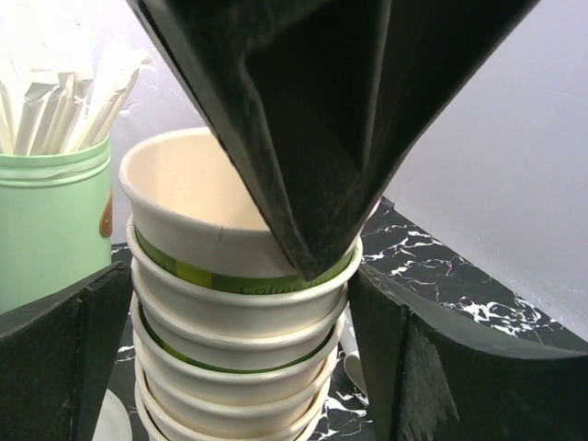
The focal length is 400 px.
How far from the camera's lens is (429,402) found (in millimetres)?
84

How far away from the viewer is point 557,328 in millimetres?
489

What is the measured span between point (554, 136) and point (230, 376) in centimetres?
53.3

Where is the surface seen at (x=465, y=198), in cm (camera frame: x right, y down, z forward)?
(24.8, -3.1, 60.3)

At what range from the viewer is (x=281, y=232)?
0.09 metres

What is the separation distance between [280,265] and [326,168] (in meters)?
0.03

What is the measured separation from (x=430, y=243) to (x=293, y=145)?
0.57 meters

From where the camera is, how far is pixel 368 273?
0.434 ft

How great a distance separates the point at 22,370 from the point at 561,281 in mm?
583

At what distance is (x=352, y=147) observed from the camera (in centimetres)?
8.1

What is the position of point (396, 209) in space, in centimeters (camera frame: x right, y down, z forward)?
(17.3, -1.9, 70.0)

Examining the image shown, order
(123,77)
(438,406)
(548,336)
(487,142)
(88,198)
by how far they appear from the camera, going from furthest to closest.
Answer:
(487,142)
(548,336)
(88,198)
(123,77)
(438,406)

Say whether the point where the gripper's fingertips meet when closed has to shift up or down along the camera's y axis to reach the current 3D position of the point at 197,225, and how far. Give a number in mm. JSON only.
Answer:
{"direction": "up", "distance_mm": 18}

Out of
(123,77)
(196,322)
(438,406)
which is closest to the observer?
(438,406)

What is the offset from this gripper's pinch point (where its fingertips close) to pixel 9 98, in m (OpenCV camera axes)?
(-0.142, -0.089, 0.066)

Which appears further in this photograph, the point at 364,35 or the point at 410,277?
the point at 410,277

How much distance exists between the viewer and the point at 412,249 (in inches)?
22.58

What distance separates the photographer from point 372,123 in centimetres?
7.6

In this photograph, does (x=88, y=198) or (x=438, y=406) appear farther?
(x=88, y=198)

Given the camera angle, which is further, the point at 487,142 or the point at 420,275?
the point at 487,142

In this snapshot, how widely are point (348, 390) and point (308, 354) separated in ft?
0.77

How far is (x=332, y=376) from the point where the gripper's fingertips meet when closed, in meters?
0.23

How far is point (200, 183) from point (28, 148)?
15.6 centimetres

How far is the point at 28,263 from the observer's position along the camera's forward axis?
282 mm

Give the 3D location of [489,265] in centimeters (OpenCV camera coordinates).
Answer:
(26.9, 6.3, 57.4)

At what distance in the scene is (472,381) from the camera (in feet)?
0.22

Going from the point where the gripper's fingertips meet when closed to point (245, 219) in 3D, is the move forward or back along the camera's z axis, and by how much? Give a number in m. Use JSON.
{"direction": "forward", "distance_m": 0.026}
